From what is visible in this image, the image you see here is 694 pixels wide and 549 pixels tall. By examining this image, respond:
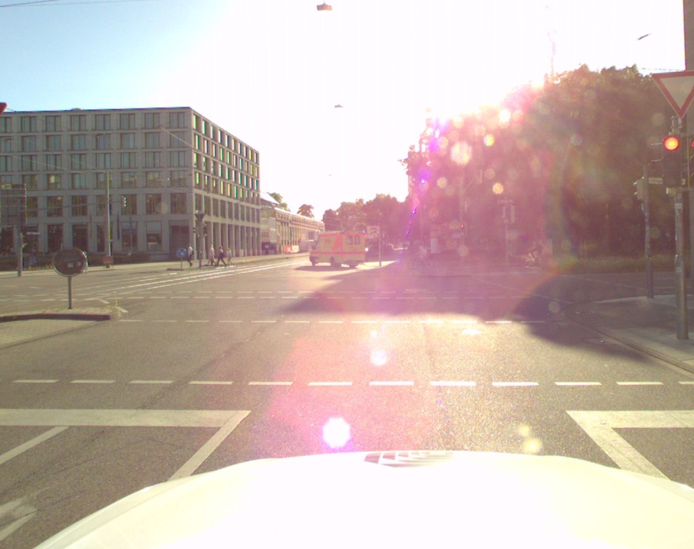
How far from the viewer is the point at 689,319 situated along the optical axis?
965 cm

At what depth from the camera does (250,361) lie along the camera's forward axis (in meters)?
7.74

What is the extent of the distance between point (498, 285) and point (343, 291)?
18.9 ft

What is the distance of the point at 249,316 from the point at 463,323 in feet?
15.6

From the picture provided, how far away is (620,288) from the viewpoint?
1720 centimetres

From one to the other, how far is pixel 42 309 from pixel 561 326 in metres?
13.1

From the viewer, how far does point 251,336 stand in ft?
32.0

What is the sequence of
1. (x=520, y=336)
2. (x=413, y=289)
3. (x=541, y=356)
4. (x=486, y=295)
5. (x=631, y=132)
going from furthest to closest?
(x=631, y=132) → (x=413, y=289) → (x=486, y=295) → (x=520, y=336) → (x=541, y=356)

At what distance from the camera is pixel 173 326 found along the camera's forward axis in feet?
36.9

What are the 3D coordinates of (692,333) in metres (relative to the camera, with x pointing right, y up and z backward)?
(5.63, -0.95, -8.43)

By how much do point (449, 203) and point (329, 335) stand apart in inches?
1549

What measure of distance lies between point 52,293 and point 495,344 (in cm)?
1803

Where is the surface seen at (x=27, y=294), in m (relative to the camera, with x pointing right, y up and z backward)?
(-11.27, -0.66, -21.02)

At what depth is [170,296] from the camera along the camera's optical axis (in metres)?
17.9

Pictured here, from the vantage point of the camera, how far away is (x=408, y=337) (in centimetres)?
944

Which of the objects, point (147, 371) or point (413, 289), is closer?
point (147, 371)

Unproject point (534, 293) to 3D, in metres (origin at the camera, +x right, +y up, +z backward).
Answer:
(5.89, -0.59, -16.58)

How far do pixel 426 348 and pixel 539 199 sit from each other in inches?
1500

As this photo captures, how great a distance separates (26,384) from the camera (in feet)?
22.2

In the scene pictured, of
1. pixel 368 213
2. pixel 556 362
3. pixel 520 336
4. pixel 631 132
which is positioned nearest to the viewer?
pixel 556 362

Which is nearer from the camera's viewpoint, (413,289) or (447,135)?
(413,289)

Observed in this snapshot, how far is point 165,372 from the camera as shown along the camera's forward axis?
7210mm

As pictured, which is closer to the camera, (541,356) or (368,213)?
(541,356)
